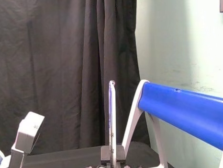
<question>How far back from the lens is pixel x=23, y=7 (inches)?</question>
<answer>About 45.0in from the camera.</answer>
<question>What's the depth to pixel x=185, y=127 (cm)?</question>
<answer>The depth is 32.9cm.</answer>
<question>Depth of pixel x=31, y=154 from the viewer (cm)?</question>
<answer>About 123.0cm.</answer>
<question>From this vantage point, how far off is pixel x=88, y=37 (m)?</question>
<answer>Roughly 1.009m from the viewpoint.</answer>
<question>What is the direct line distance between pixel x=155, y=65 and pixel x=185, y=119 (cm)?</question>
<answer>Approximately 86.2cm.</answer>
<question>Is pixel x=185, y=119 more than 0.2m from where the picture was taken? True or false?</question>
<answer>True.</answer>
